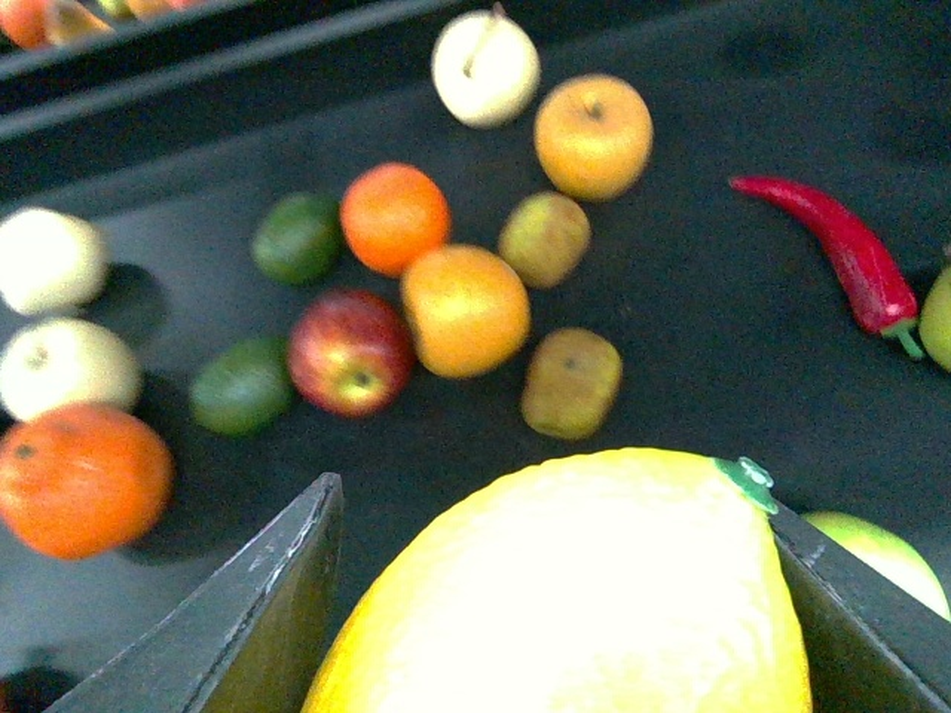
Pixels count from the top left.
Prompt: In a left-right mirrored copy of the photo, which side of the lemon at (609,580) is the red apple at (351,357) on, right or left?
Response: Right.

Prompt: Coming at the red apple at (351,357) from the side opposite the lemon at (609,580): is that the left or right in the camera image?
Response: Left.

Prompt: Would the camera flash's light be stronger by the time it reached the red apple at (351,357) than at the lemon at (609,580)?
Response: No.

